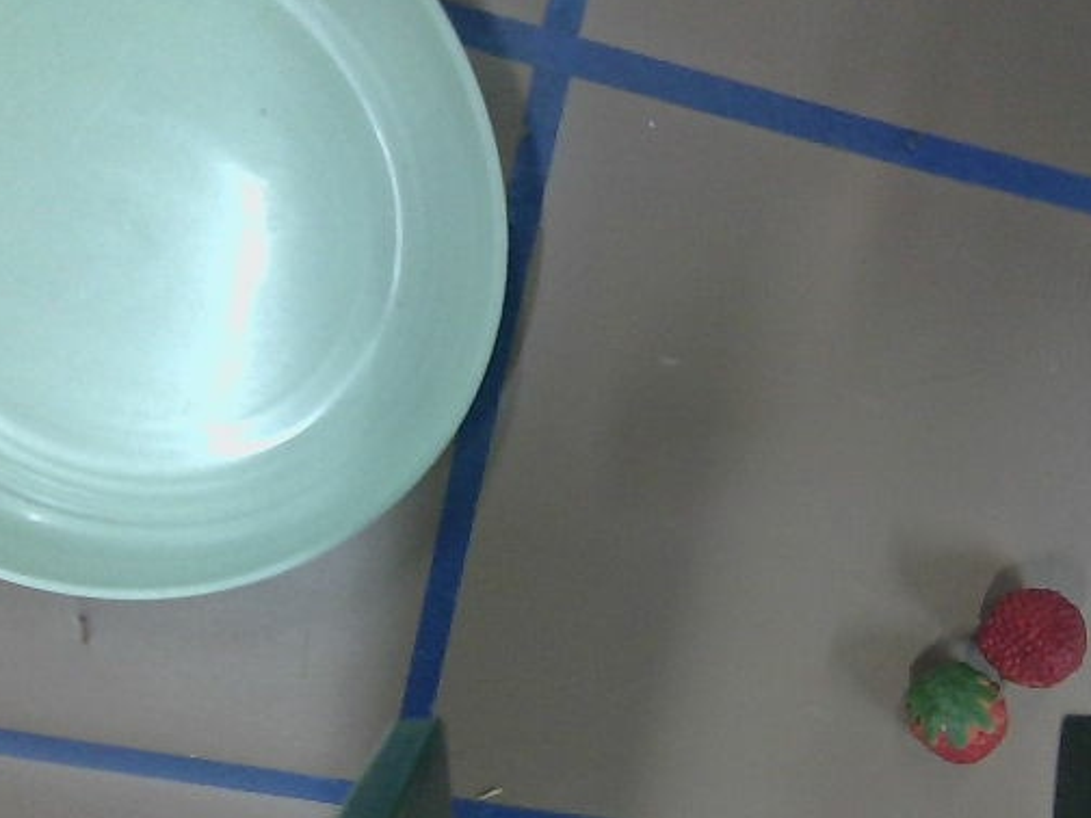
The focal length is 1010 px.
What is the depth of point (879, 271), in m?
0.288
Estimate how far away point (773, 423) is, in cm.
30.0
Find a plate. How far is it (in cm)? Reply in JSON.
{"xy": [237, 198], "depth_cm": 25.9}
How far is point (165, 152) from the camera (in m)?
0.254
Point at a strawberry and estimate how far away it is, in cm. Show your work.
Location: (957, 713)
Endpoints: (922, 675), (994, 747)
Span in pixels = sqrt((994 - 922)^2 + (747 - 675)^2) = 102 px
Actual span: about 3.0 cm
Depth = focal length * actual span / span in pixels = 1010 * 3.0 / 102 = 29.7 cm
